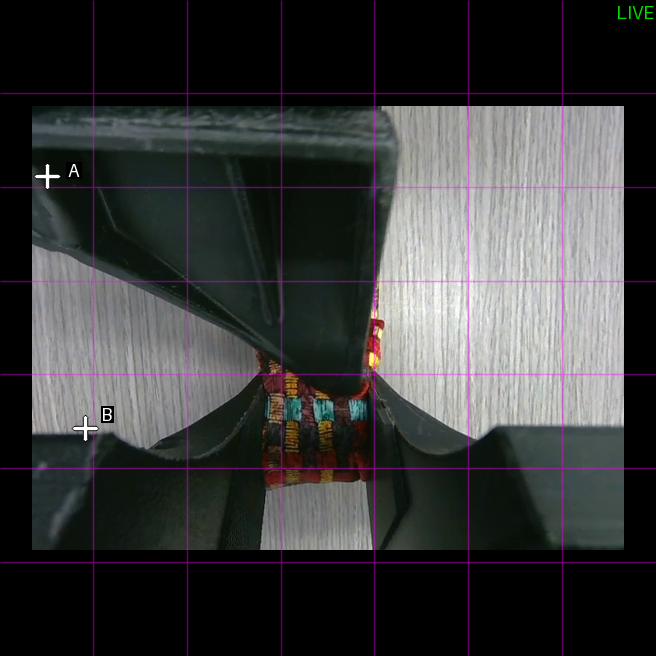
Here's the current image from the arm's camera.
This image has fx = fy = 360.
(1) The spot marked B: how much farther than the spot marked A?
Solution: 93 mm.
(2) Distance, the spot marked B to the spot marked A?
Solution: 129 mm.
